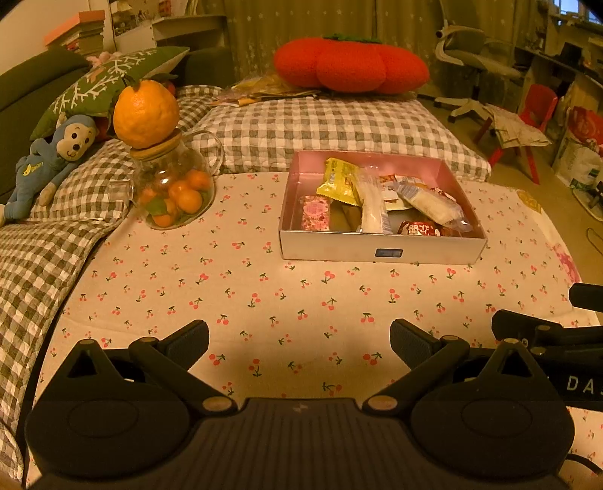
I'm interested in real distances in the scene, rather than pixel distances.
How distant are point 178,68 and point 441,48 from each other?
1578mm

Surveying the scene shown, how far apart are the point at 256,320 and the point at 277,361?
0.05 m

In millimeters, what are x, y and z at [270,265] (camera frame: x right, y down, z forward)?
(-34, 12, 338)

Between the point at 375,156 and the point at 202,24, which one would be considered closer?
the point at 375,156

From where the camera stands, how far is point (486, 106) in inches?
40.01

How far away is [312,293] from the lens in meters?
0.31

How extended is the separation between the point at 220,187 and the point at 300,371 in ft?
1.10

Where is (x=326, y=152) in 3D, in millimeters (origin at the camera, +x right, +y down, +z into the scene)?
(46, -168, 434)

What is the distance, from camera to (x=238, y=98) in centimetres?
54.9

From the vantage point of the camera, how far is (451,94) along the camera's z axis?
1623 millimetres

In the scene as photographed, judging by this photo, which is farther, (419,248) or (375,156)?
(375,156)

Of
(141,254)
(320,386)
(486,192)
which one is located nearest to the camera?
(320,386)

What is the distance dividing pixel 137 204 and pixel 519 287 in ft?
1.82

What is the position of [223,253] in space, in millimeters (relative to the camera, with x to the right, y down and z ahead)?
(-99, -3, 358)

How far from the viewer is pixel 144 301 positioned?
312 millimetres

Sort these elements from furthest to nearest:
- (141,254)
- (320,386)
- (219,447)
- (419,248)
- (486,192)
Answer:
(486,192) > (141,254) > (419,248) > (320,386) > (219,447)

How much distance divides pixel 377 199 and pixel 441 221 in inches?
3.47

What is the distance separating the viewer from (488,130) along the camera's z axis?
1.39 m

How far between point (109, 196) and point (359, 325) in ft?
1.44

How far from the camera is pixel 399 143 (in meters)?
0.45

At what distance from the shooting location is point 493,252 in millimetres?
328

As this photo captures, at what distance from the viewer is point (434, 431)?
0.149ft

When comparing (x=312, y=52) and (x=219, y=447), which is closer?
(x=219, y=447)
